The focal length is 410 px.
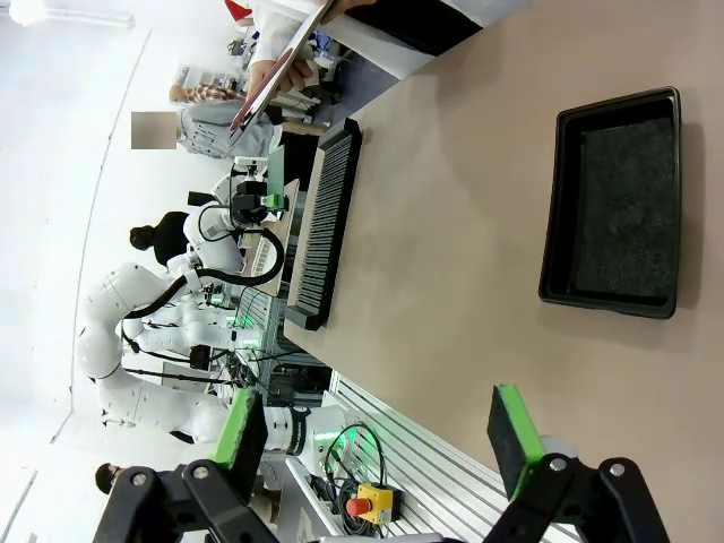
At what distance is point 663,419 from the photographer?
0.785 feet

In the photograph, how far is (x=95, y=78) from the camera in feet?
12.296

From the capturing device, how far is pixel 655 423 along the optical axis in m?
0.245

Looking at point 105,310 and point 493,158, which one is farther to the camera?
point 105,310

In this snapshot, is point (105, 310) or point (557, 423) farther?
point (105, 310)

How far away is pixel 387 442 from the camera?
856mm

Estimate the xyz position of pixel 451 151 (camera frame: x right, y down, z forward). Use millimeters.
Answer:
(128, -188, 563)

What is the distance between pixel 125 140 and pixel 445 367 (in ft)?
16.581

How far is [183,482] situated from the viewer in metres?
0.097

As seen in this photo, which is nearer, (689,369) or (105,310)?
(689,369)

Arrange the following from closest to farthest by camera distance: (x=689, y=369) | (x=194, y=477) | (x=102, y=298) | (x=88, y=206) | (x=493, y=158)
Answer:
(x=194, y=477) < (x=689, y=369) < (x=493, y=158) < (x=102, y=298) < (x=88, y=206)

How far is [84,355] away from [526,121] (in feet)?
3.022

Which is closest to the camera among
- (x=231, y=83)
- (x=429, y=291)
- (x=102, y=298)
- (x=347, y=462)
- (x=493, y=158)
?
(x=493, y=158)

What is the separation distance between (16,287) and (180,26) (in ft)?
12.536

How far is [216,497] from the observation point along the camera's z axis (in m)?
0.089

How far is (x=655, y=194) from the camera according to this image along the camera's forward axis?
10.57 inches

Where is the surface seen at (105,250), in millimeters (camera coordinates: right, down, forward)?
(-3151, -358, 4252)

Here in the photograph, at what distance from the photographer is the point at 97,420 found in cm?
417.3

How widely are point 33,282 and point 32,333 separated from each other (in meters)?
0.642

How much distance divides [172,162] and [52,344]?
2.781 m

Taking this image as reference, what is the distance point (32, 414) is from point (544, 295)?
5.646m

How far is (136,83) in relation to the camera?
4037mm

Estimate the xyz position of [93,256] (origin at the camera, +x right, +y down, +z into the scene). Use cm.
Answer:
(-329.4, -28.8, 417.3)
